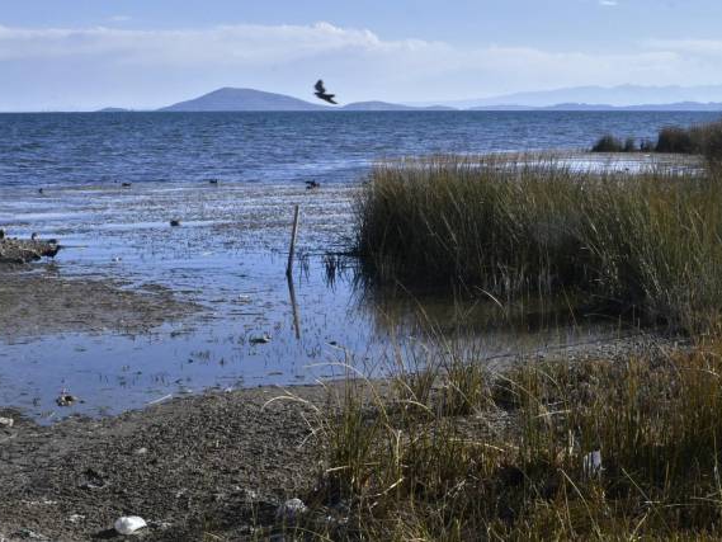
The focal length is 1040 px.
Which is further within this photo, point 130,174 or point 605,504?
point 130,174

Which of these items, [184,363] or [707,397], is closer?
[707,397]

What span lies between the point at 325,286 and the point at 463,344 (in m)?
4.13

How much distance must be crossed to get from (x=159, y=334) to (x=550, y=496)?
6036 mm

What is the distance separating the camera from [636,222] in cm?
1072

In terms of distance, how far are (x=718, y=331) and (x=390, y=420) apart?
7.91ft

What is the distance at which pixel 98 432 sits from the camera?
709 centimetres

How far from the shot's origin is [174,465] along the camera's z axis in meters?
6.25

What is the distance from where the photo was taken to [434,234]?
13.2 m

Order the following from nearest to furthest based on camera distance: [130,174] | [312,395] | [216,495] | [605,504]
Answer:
1. [605,504]
2. [216,495]
3. [312,395]
4. [130,174]

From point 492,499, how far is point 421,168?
1020cm

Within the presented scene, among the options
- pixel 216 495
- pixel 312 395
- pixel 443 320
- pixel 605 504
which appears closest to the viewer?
pixel 605 504

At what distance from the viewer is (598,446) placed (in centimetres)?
539

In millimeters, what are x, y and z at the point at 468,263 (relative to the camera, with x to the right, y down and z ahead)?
(1325, -94, 12737)

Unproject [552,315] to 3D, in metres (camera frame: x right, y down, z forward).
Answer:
(2.00, 0.46, 10.83)

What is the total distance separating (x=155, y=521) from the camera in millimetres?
5421

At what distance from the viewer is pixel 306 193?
27.8m

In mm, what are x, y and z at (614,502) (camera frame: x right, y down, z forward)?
(1207, 1098, 4921)

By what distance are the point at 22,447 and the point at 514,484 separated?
3295mm

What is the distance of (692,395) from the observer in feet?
17.9

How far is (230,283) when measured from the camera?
1355 centimetres

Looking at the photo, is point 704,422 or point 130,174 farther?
point 130,174

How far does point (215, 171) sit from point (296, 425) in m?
31.1
